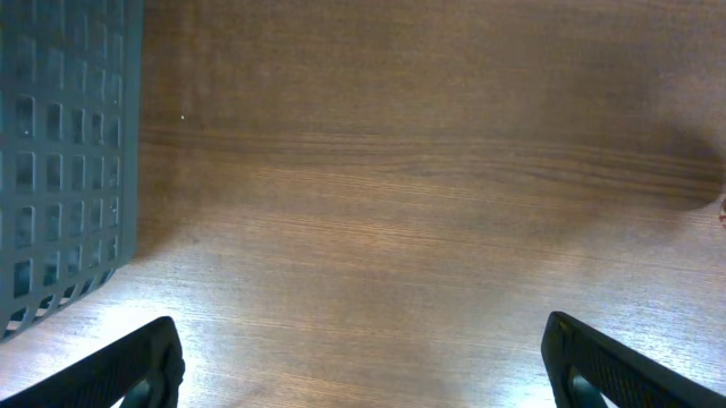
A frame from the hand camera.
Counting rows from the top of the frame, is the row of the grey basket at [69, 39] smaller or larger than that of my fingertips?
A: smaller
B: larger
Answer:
A
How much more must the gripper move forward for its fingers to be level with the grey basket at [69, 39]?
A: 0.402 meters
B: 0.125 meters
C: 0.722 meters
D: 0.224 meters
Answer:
D
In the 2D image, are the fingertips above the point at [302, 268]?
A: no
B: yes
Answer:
A
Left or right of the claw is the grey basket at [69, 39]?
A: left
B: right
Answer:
A
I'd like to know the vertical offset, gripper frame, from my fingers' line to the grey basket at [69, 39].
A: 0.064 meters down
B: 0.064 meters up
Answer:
B
